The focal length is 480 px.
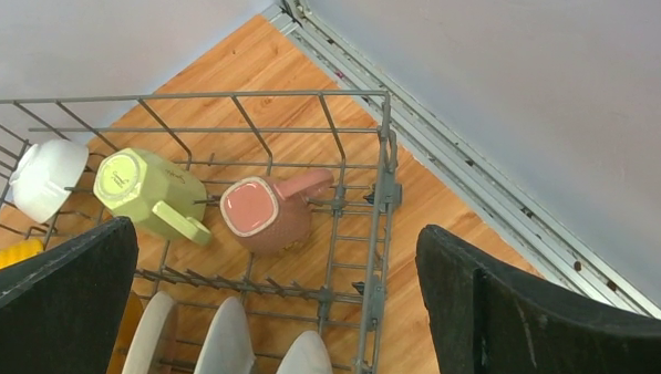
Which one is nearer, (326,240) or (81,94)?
(326,240)

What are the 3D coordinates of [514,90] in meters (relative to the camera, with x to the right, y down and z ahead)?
(0.167, -0.089, 0.444)

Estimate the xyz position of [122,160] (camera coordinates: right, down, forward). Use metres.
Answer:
(-0.207, -0.026, 0.457)

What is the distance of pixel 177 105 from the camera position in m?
0.682

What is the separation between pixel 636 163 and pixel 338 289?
0.290 metres

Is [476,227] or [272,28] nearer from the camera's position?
[476,227]

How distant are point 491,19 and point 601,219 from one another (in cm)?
22.4

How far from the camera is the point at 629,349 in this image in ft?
0.186

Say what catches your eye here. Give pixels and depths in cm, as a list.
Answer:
- white bowl (48, 178): 52.9 cm
- pink mug (271, 211): 41.3 cm
- pale-green mug (151, 195): 45.3 cm

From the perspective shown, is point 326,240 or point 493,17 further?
point 326,240

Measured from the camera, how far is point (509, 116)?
48.4 centimetres

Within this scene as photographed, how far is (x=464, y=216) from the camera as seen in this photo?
526 millimetres

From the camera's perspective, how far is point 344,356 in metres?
0.486

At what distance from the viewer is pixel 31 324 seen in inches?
3.45

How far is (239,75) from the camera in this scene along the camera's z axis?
0.683 metres

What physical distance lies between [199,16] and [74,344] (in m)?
0.661

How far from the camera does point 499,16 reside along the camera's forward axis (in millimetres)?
390

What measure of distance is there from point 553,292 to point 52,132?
0.715 m
